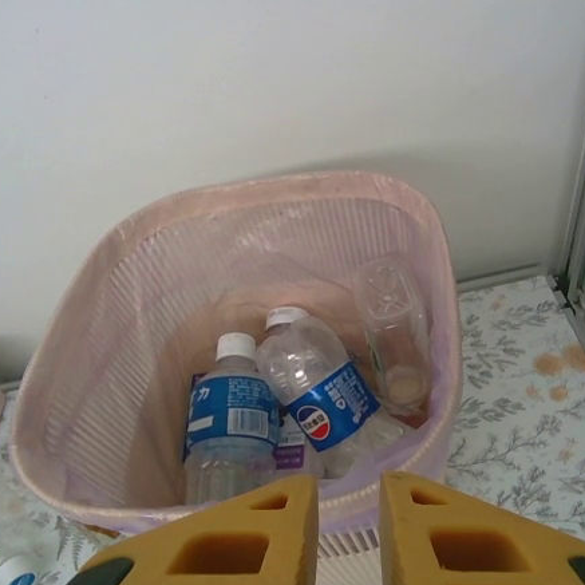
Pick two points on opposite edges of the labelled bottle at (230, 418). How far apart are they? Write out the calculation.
Physical size ≈ 6.2 cm
Edges: (189, 416), (277, 422)
Size in pixels = √((277 − 189)² + (422 − 416)²) = 88 px
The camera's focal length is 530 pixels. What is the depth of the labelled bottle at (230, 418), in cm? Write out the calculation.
Depth = focal length × physical size / size in pixels = 530 × 6.2 / 88 = 37.3 cm
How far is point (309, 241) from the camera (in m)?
0.419
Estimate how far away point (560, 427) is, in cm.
54.2
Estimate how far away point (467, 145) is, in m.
0.578
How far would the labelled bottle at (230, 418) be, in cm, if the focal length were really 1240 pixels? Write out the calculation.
Depth = focal length × physical size / size in pixels = 1240 × 6.2 / 88 = 87.4 cm
